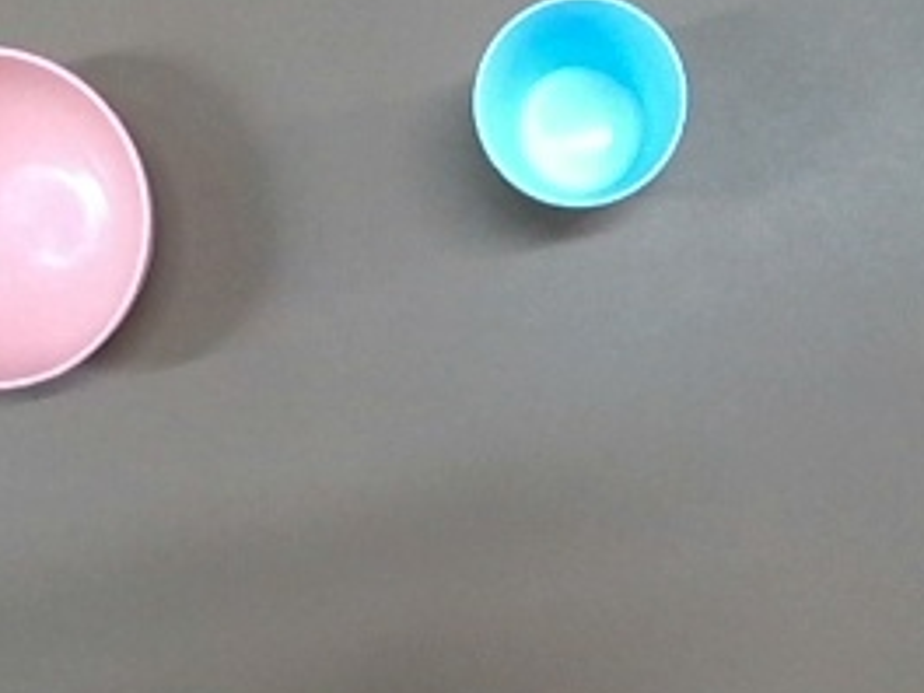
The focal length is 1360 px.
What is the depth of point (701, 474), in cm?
57.2
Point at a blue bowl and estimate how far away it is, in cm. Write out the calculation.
Location: (582, 82)
Endpoints: (504, 175), (655, 24)
Size in pixels = √((655 - 504)² + (175 - 24)²) = 214 px
Actual size ≈ 8.2 cm
Depth = focal length × actual size / size in pixels = 1360 × 8.2 / 214 = 52.1 cm
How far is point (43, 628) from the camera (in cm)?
59.3
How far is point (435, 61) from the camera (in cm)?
56.7
